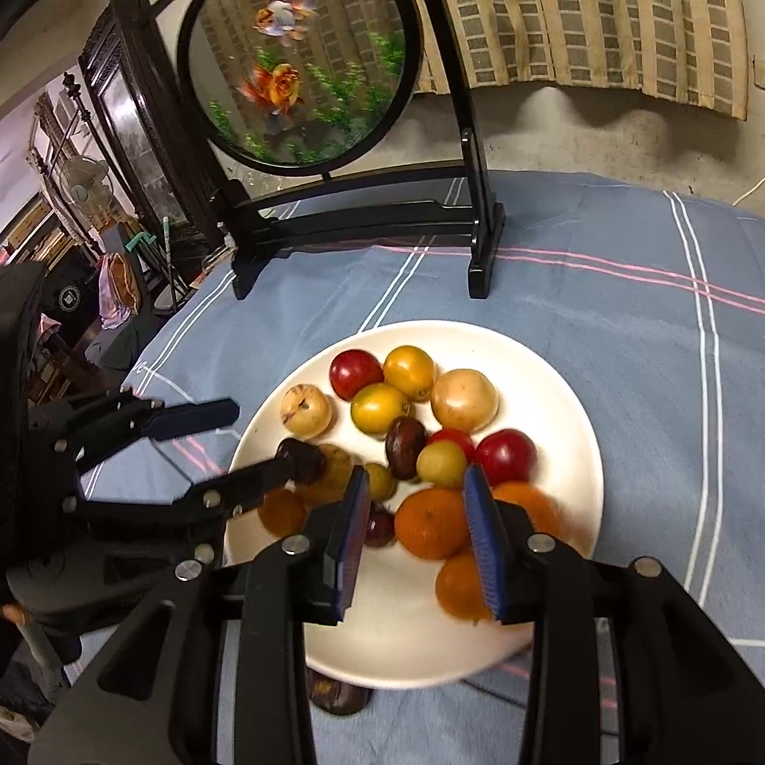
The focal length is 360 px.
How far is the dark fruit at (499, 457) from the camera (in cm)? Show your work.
Real size ≈ 3.7 cm
Endpoints: (473, 461), (536, 452)
Apparent size = √((536 − 473)² + (461 − 452)²) = 64 px
Depth = focal length × real size / apparent size = 360 × 3.7 / 64 = 20.8 cm
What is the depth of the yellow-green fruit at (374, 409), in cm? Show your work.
Real size ≈ 3.8 cm
Endpoints: (356, 426), (397, 390)
Apparent size = √((397 − 356)² + (426 − 390)²) = 55 px
Depth = focal length × real size / apparent size = 360 × 3.8 / 55 = 24.9 cm
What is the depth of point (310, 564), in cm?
7.4
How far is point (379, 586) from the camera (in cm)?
20.1
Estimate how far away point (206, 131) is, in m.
0.310
